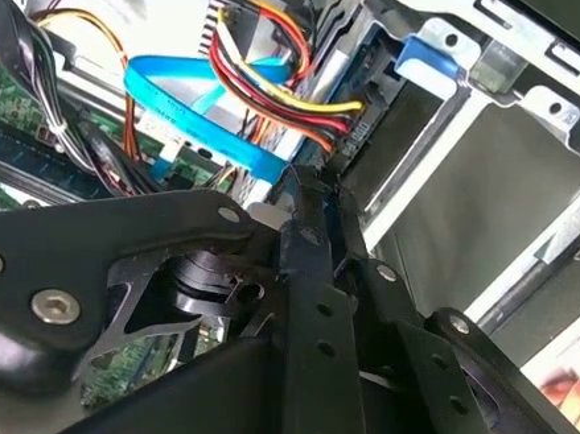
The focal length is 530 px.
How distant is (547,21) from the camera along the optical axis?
4.90 inches

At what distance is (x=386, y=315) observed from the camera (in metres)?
0.108

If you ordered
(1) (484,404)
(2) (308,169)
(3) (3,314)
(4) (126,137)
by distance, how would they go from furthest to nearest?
(4) (126,137) → (2) (308,169) → (1) (484,404) → (3) (3,314)

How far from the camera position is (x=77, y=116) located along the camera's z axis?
0.242 m

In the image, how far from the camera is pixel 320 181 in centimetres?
15.3

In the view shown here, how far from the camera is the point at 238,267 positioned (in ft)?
0.353

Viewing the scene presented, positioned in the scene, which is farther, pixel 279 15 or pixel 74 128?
pixel 74 128

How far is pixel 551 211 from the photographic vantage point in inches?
7.34

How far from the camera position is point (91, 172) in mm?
262

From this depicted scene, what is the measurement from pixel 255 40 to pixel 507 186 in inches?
6.16

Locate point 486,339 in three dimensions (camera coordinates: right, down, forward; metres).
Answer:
(0.044, 0.028, 0.117)

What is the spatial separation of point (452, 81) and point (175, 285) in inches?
3.45

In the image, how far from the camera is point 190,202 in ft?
0.354

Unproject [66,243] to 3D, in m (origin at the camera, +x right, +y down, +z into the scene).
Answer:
(-0.034, 0.004, 0.080)

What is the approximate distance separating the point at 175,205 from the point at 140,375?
0.331 metres

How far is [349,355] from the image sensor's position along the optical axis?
3.25 inches

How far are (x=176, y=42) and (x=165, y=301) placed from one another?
22.2 centimetres

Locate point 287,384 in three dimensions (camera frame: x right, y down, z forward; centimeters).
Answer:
(0.0, 2.3, 7.0)

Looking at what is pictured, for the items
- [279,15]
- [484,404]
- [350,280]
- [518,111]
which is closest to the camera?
[484,404]

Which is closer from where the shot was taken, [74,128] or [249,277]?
[249,277]

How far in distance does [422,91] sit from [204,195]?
0.074 metres

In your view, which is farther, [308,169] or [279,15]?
[279,15]

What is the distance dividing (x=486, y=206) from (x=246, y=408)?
18.7 centimetres
